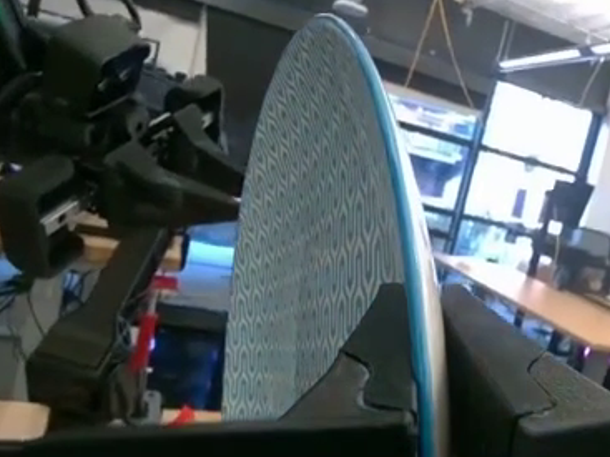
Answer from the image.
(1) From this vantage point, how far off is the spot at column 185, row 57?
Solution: Roughly 491 centimeters.
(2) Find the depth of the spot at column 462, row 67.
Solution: About 479 centimeters.
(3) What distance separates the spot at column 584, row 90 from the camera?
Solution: Looks like 468 centimeters.
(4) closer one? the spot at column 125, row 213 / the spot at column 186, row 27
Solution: That's the spot at column 125, row 213.
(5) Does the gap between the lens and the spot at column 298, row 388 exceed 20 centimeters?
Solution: No
